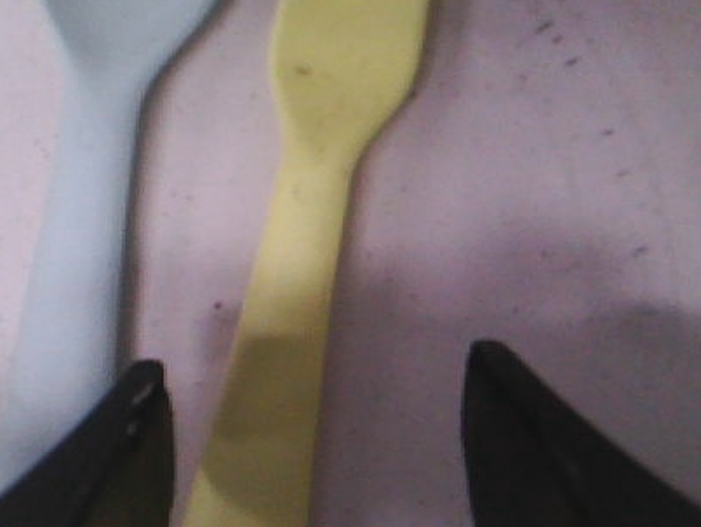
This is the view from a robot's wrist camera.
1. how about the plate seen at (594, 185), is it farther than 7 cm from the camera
Yes
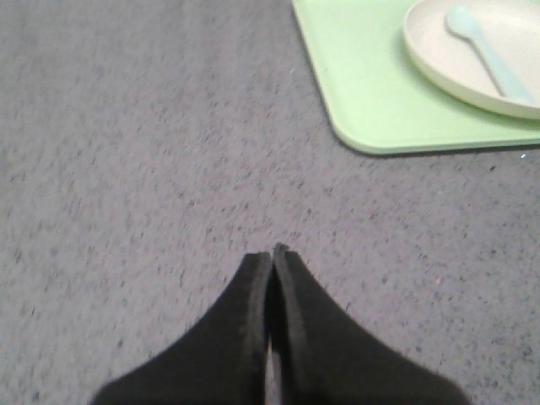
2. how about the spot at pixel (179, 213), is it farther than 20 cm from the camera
Yes
